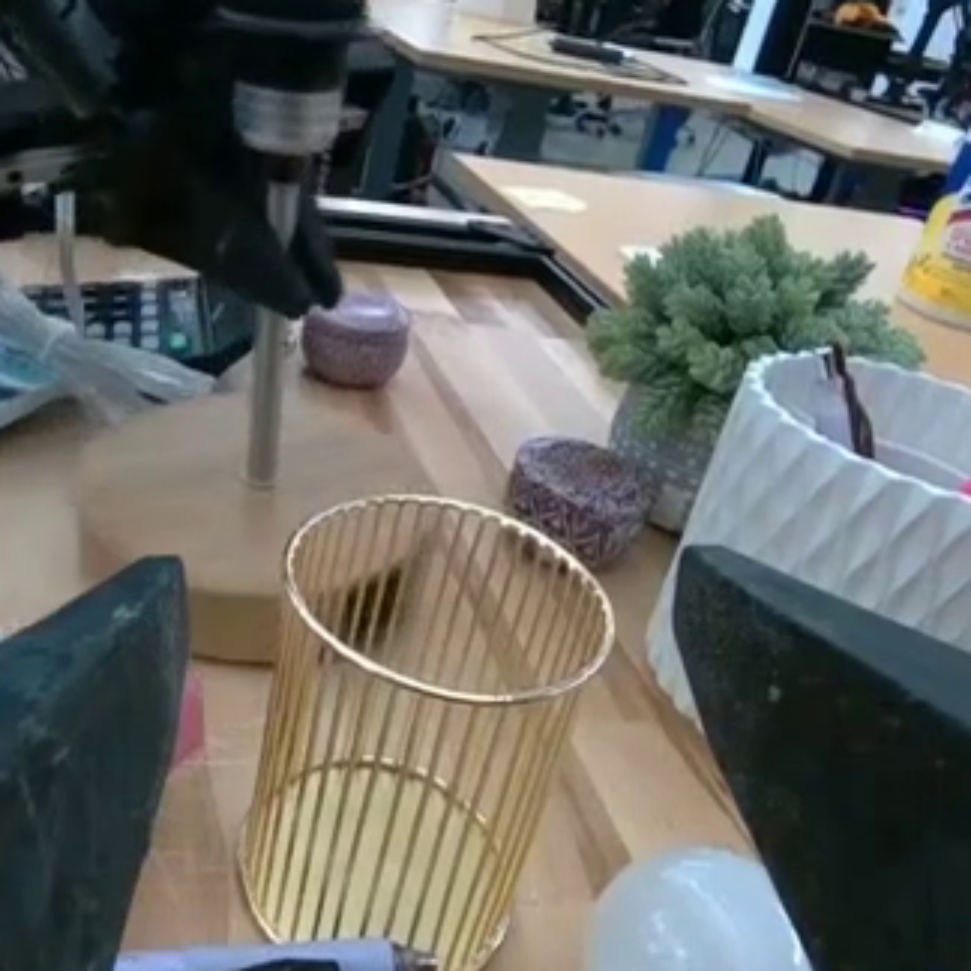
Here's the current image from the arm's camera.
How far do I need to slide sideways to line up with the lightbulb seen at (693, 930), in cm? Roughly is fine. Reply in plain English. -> Lining my fingers up with the lightbulb seen at (693, 930) takes a sideways move of 7cm to the right.
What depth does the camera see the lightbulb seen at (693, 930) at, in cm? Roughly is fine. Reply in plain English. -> The distance from the camera to the lightbulb seen at (693, 930) is 22cm.
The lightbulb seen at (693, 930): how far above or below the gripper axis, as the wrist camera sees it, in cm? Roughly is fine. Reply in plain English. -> The up/down offset of the lightbulb seen at (693, 930) from the tool axis, in the gripper frame, is 12cm down.
